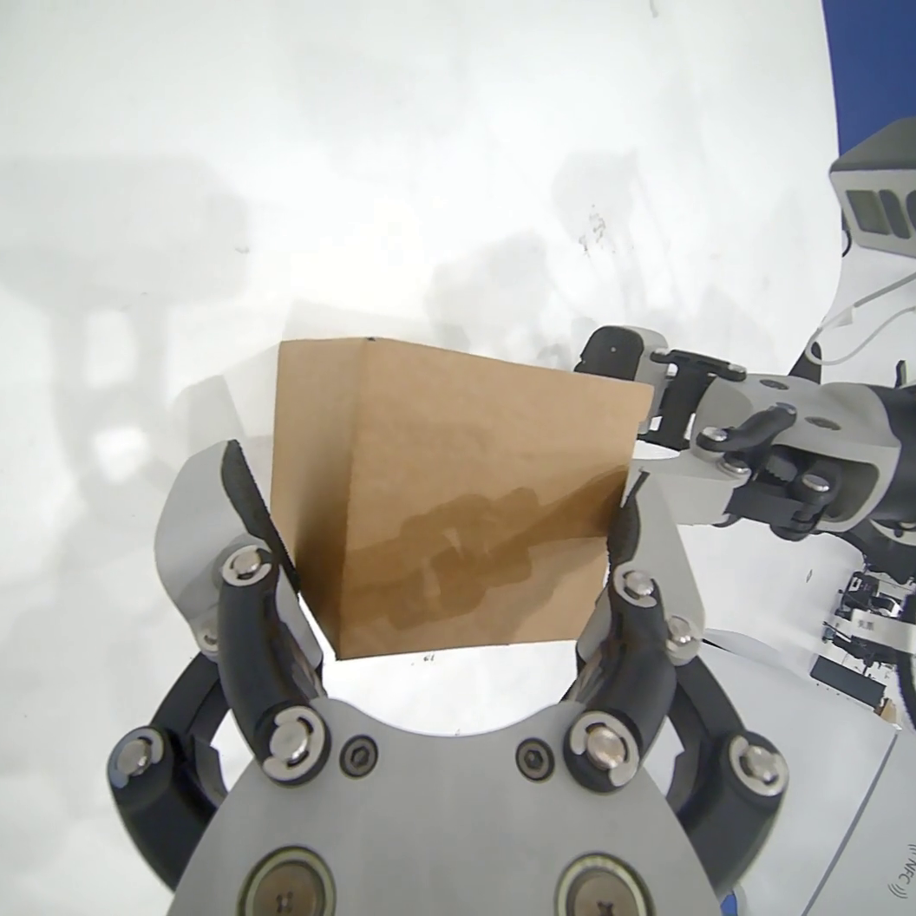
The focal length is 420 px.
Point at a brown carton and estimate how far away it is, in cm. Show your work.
Pixel: (447, 494)
Edge pixels: (416, 651), (469, 354)
Apparent span = sqrt((469 - 416)**2 + (651 - 354)**2) = 302 px
True span ~ 7.9 cm
Distance = focal length * true span / apparent span = 420 * 7.9 / 302 = 11.0 cm
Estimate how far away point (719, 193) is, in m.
0.288
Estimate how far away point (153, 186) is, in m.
0.121
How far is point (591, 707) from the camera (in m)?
0.066
